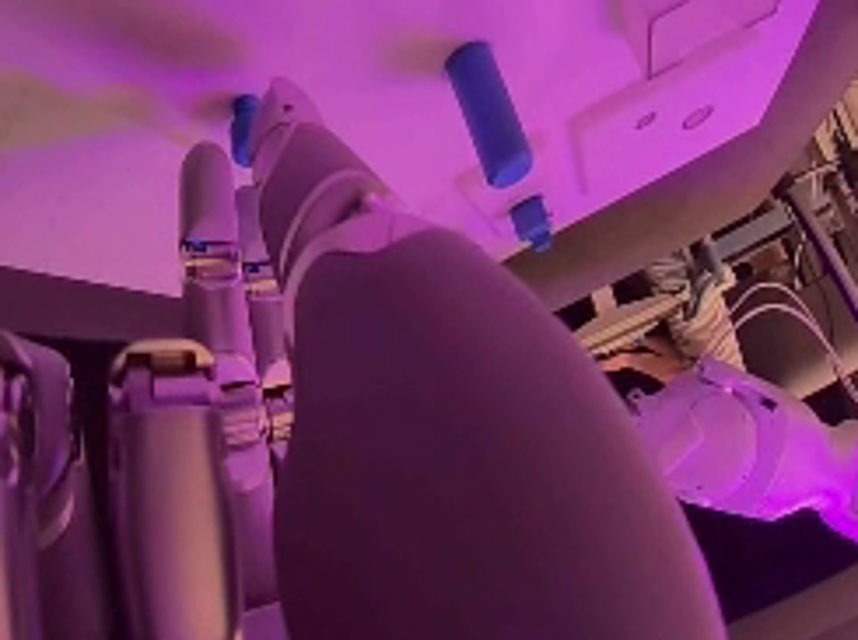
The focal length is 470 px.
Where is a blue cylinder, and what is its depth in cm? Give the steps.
Pixel: (474, 71)
Edge pixels: (465, 48), (514, 179)
Apparent size = √((514 - 465)² + (179 - 48)²) = 140 px
Physical size ≈ 4.0 cm
Depth = focal length · physical size / apparent size = 470 · 4.0 / 140 = 13.4 cm
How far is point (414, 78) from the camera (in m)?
0.17
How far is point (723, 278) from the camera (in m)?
1.15
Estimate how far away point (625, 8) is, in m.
0.15
